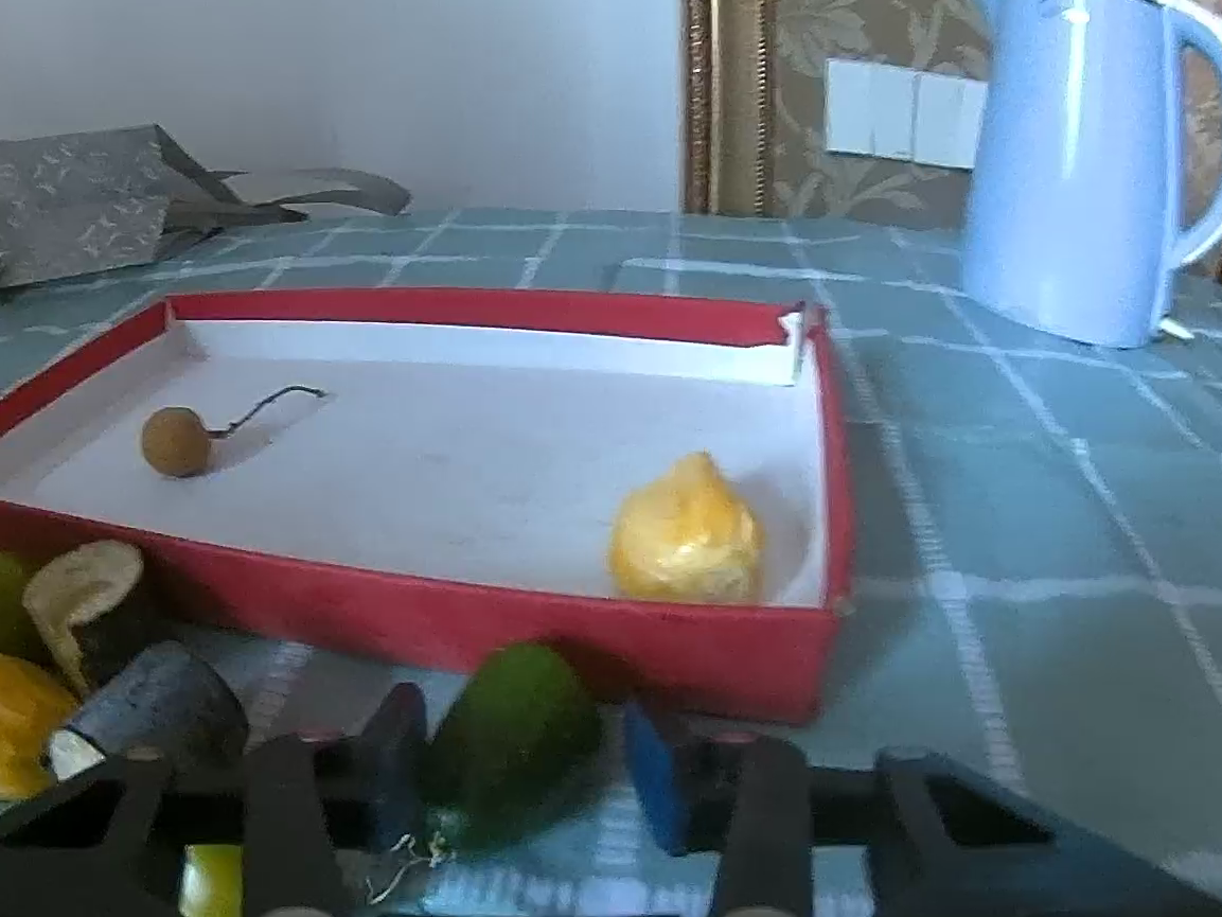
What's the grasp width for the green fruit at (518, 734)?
about 25 mm
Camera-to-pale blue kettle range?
about 369 mm
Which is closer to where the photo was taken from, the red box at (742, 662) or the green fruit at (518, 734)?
the green fruit
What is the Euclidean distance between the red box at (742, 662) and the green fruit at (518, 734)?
about 61 mm
